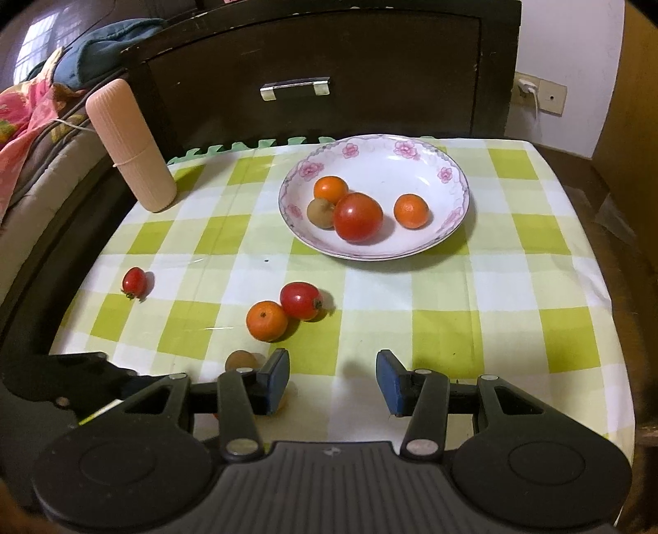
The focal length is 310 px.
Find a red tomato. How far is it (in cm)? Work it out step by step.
Location: (300, 299)
Opposite edges: (295, 318), (306, 282)
Size in pixels = √((306 − 295)² + (318 − 282)²) = 38 px
Actual size ≈ 2.9 cm
Depth = focal length × actual size / size in pixels = 310 × 2.9 / 38 = 23.7 cm
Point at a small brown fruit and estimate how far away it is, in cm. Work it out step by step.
Location: (320, 210)
Opposite edges: (319, 227), (321, 198)
Size in pixels = √((321 − 319)² + (227 − 198)²) = 29 px
Actual size ≈ 2.7 cm
Depth = focal length × actual size / size in pixels = 310 × 2.7 / 29 = 28.9 cm
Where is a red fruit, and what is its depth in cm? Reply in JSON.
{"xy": [133, 284], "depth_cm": 27.0}
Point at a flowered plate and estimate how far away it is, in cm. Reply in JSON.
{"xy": [380, 165], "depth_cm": 32.4}
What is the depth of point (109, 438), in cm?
4.8
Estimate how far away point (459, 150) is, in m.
0.331
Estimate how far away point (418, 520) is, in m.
0.037
